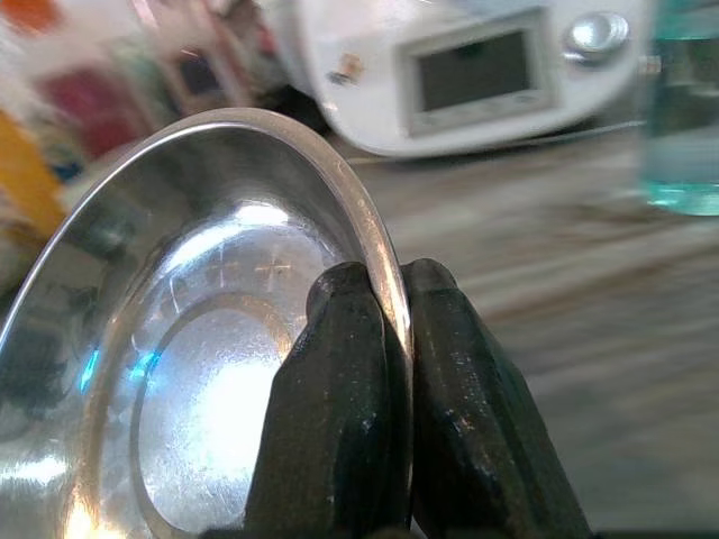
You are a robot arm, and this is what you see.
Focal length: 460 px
Give me the depth of the point at (70, 321).
a. 27 centimetres b. 42 centimetres c. 17 centimetres
Answer: c
Give me the depth of the point at (683, 218).
a. 13 centimetres b. 79 centimetres c. 23 centimetres d. 43 centimetres
Answer: c
Give me the depth of the point at (294, 89).
a. 48 centimetres b. 79 centimetres
Answer: a
Give me the depth of the point at (483, 189).
a. 45 centimetres b. 32 centimetres c. 22 centimetres d. 16 centimetres
Answer: b
Give me the depth of the point at (308, 152).
a. 10 centimetres b. 4 centimetres c. 2 centimetres d. 6 centimetres
Answer: a
